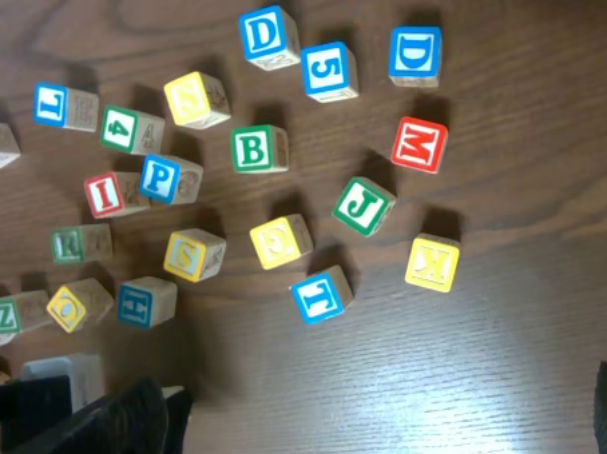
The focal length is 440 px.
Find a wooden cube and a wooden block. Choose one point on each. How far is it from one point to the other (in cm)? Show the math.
Wooden cube: at (82, 301), depth ≈ 34.7 cm
Wooden block: at (147, 293), depth ≈ 32.9 cm
Gap in the image plane ≈ 6.3 cm
Depth gap = 34.7 - 32.9 = 1.8 cm
Straight-line distance = √(gap in the image plane² + depth gap²) = √(6.3² + 1.8²) = 6.6 cm
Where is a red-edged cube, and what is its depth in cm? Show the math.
Location: (423, 135)
Opposite edges: (413, 169), (425, 122)
Apparent size = √((425 - 413)² + (169 - 122)²) = 49 px
Real size ≈ 3.0 cm
Distance from the camera = focal length · real size / apparent size = 440 · 3.0 / 49 = 26.9 cm
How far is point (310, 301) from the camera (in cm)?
30.1
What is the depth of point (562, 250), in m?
0.289
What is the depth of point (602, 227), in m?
0.282
